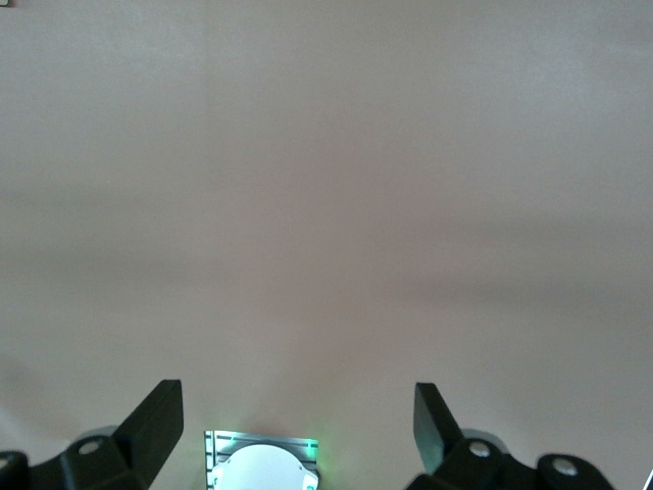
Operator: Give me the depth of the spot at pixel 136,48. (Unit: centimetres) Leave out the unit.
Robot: 48.6
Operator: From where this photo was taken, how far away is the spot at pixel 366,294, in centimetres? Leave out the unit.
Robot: 58.2
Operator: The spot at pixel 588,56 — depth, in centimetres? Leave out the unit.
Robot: 47.1
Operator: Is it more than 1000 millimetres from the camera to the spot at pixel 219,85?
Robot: no
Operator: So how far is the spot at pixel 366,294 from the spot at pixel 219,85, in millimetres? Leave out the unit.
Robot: 346
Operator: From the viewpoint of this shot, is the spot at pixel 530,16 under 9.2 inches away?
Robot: no
